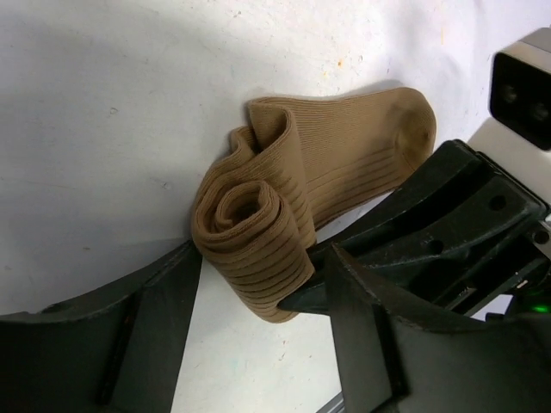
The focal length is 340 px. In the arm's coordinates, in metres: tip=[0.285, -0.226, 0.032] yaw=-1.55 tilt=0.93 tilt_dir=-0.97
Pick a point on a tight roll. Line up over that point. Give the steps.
Tight roll: at (254, 233)
Where the gripper would land: (225, 230)
Gap right in the picture ≈ -0.007 m, after correcting for the viewing angle (in raw pixels, the point is right of the landing spot)
Gap up in the picture ≈ 0.012 m
Picture right, in the arm's axes = (cos(yaw), sin(yaw)) = (cos(-1.55), sin(-1.55)) = (0.021, -1.000)
Picture up, in the arm's axes = (-sin(yaw), cos(yaw)) = (1.000, 0.021)
Move = gap right × picture right + gap up × picture up = -0.007 × (0.021, -1.000) + 0.012 × (1.000, 0.021) = (0.012, 0.007) m
Target = tip + move = (0.285, -0.226) + (0.012, 0.007) = (0.297, -0.219) m
Distance to move = √(0.012² + 0.007²) = 0.014 m
Lined up before moving (within 0.02 m)? 0.014 < 0.02, so yes
